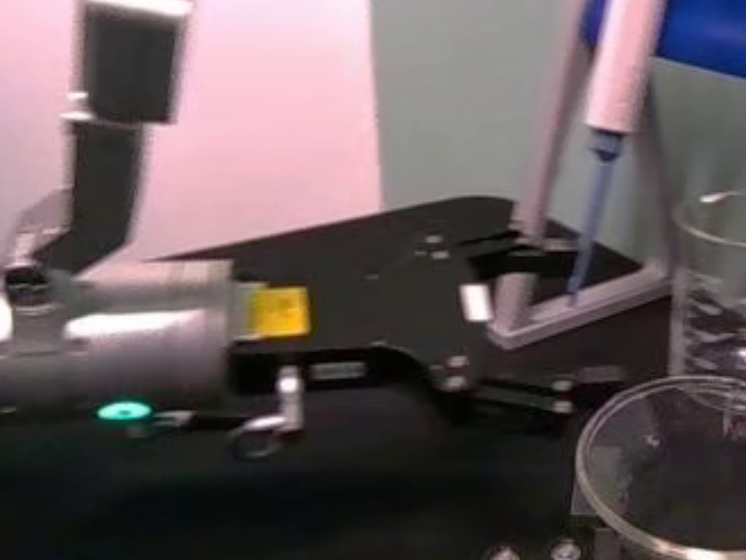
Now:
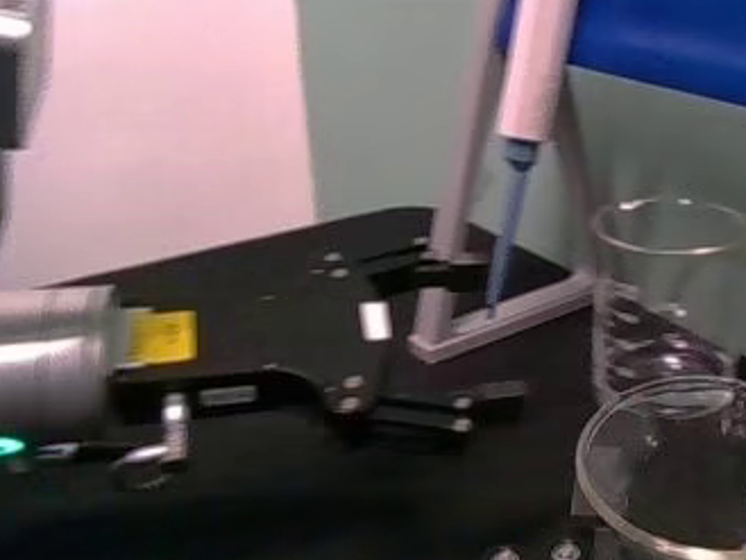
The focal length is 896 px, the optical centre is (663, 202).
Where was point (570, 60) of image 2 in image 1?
[658, 52]
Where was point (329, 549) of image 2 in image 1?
[419, 527]
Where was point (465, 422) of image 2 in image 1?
[566, 404]
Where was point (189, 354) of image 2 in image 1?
[302, 329]
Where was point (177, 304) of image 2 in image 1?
[289, 281]
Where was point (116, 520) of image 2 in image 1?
[215, 490]
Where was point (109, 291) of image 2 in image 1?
[228, 265]
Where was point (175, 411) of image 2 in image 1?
[290, 383]
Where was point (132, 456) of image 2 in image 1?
[250, 425]
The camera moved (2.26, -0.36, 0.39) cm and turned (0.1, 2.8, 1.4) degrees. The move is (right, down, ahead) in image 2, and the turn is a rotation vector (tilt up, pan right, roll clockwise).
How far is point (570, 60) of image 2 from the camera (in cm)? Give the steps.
Same point in image 1: (658, 52)
Lens distortion: small
With the camera's turn undone = (658, 52) rotated by (-0.1, -2.8, -1.4) degrees = (611, 54)
Parallax in x = 611 - 570 = 41 px
Pixels from centre = 611 - 663 = -52 px
Depth = (focal length * move right - pixels from centre * move ahead) / parallax = (896 * 2.26 - (-52) * 0.39) / 41 = (2024.96 - (-20.28)) / 41 = 2045.24 / 41 = 49.9 cm
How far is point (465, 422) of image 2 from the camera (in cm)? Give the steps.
Same point in image 1: (566, 404)
Lens distortion: small
With the camera's turn undone = (566, 404) rotated by (-0.1, -2.8, -1.4) degrees = (526, 410)
Parallax in x = 526 - 465 = 61 px
Pixels from centre = 526 - 663 = -137 px
Depth = (focal length * move right - pixels from centre * move ahead) / parallax = (896 * 2.26 - (-137) * 0.39) / 61 = (2024.96 - (-53.43)) / 61 = 2078.39 / 61 = 34.1 cm
